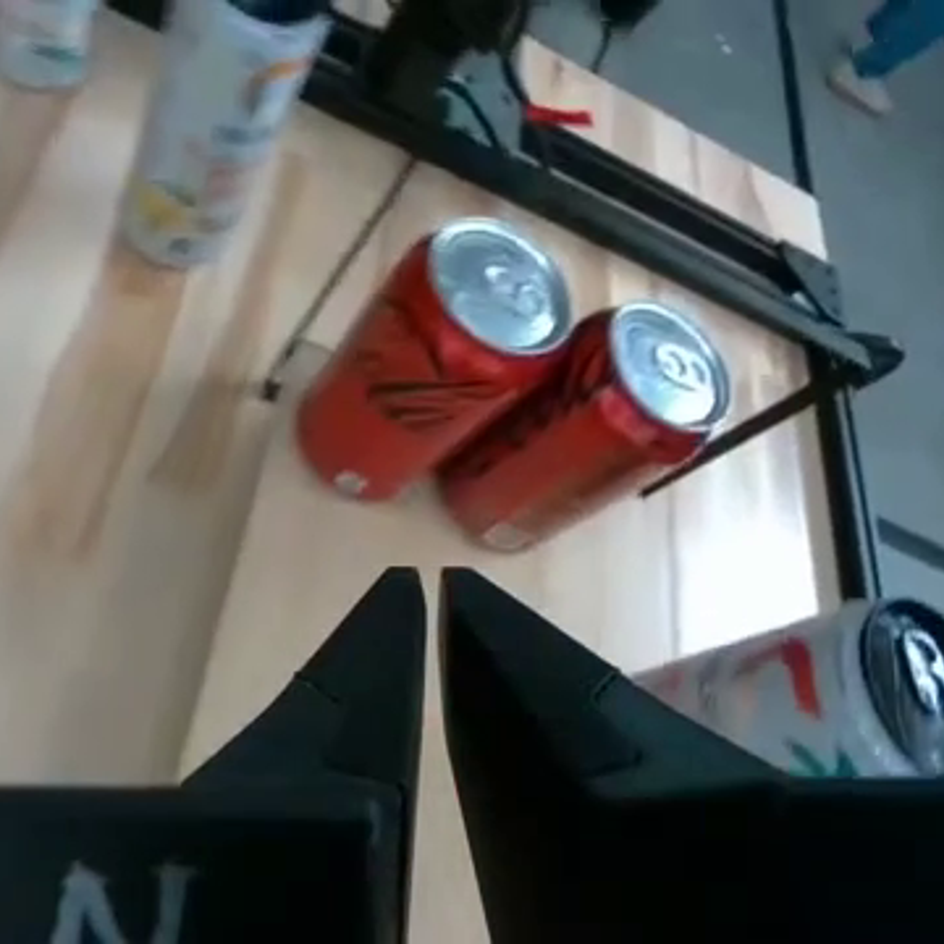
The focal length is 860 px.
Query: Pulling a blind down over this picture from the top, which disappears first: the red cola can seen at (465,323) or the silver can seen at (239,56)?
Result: the silver can
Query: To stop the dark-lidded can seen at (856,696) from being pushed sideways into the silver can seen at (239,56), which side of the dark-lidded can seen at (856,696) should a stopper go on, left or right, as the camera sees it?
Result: left
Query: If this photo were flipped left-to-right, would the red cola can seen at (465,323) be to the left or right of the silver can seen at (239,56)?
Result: left
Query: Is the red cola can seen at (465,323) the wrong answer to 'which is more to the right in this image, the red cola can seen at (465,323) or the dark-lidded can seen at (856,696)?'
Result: yes
